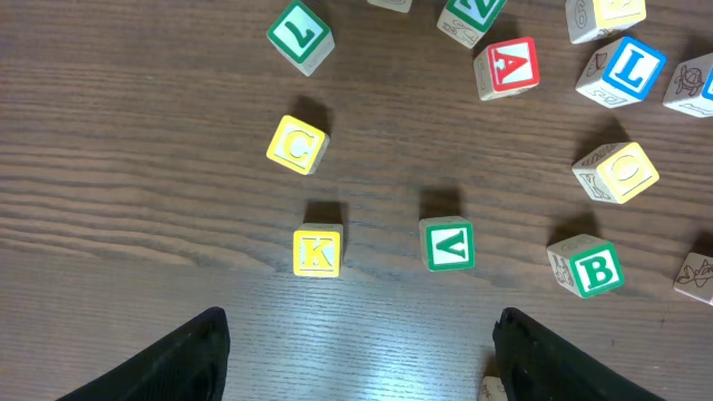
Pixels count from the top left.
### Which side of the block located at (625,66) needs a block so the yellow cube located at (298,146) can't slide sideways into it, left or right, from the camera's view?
Left

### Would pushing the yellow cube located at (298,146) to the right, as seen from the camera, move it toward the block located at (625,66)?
Yes

